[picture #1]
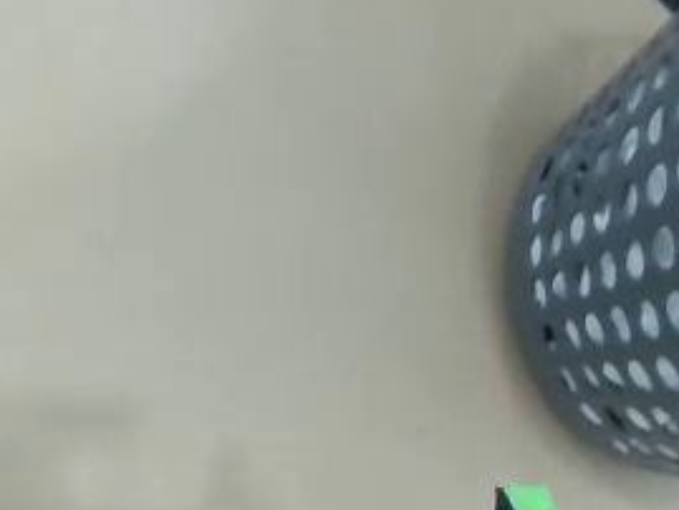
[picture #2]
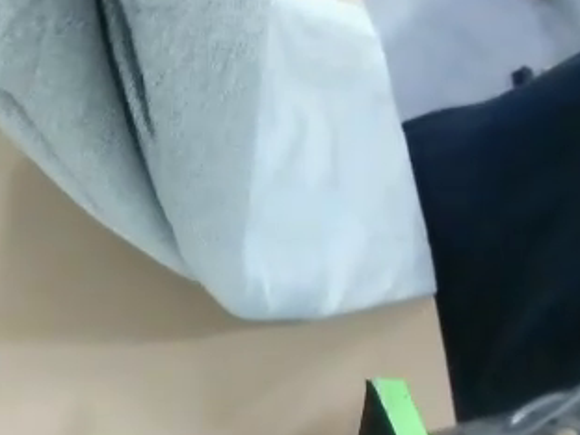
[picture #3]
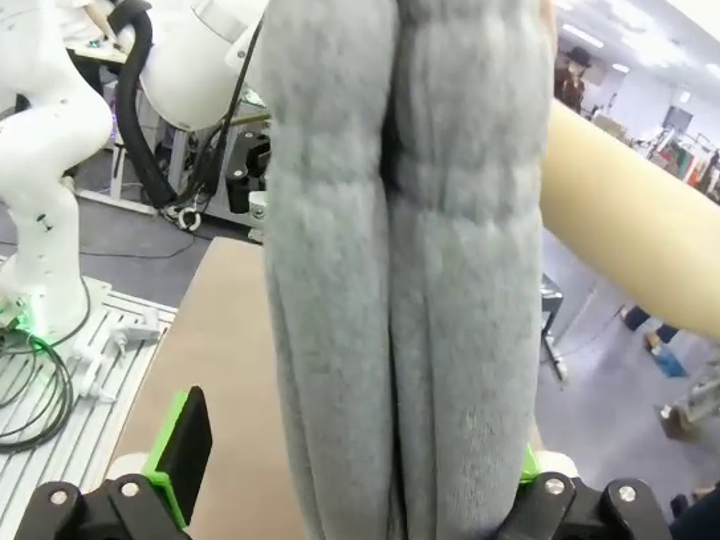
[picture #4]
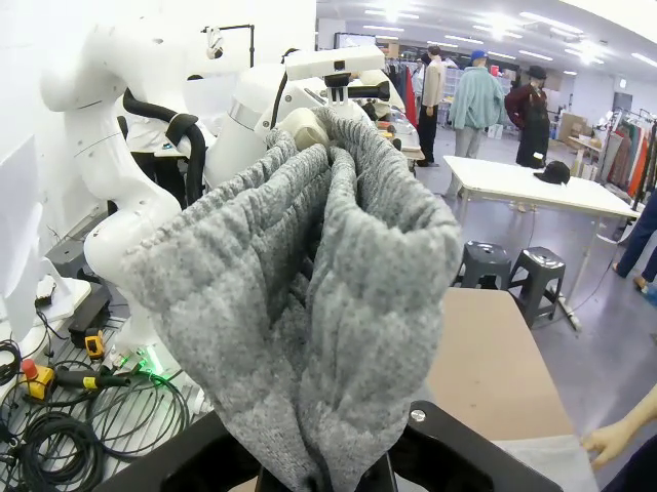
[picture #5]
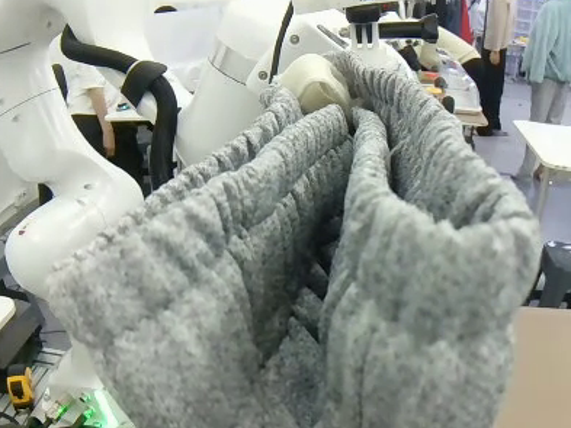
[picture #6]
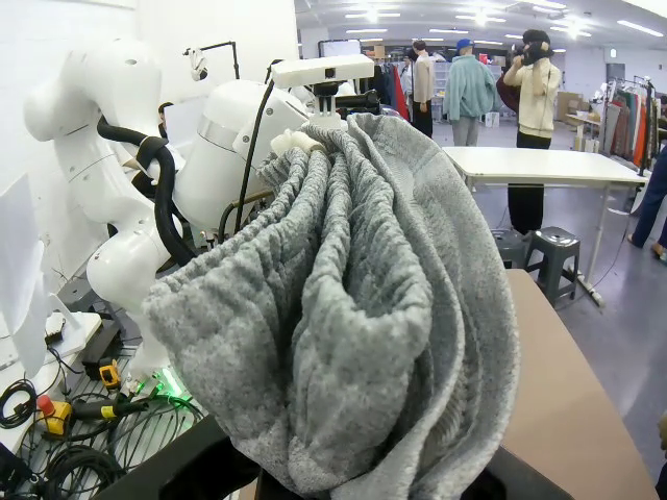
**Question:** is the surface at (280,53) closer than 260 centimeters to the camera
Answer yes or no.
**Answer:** no

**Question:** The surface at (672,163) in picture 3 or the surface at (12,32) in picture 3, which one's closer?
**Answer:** surface at (12,32) in picture 3

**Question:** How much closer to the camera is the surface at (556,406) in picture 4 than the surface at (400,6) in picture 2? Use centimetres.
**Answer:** 146.1

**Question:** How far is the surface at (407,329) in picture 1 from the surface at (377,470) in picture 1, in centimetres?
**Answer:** 6.7

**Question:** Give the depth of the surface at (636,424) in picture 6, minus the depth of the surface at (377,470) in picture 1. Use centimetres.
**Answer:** 74.5

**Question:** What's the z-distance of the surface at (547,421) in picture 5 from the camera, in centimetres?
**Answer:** 59.4

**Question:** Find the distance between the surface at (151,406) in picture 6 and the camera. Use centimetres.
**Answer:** 71.7

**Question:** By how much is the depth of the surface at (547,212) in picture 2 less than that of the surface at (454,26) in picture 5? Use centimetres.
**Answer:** 299.8

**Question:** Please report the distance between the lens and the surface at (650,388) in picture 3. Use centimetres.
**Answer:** 241.5

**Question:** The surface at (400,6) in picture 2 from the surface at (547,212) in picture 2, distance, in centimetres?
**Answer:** 163.2

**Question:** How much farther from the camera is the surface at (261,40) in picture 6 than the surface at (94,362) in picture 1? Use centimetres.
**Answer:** 301.5

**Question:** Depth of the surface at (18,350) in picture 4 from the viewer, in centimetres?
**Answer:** 68.7

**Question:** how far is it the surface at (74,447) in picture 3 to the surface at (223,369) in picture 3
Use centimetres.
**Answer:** 26.2

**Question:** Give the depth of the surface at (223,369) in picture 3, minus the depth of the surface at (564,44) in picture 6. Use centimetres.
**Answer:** -458.3

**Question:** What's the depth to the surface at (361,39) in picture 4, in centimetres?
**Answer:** 591.5

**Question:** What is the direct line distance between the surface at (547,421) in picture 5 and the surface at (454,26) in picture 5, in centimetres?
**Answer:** 346.2

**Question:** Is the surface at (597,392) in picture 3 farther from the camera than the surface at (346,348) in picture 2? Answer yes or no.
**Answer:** yes

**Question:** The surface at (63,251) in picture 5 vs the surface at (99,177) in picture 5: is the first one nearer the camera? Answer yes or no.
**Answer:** yes

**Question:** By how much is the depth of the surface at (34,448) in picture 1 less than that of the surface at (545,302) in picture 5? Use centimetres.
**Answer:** 146.7

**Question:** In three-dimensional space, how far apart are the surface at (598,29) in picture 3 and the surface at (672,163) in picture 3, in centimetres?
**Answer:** 247.5

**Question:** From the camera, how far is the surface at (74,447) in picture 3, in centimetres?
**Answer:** 57.7

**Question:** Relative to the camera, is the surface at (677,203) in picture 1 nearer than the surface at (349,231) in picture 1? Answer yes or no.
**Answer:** yes

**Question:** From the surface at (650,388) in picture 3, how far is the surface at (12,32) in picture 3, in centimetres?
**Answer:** 310.7

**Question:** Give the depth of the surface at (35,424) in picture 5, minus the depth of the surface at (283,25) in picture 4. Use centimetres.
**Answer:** -262.5

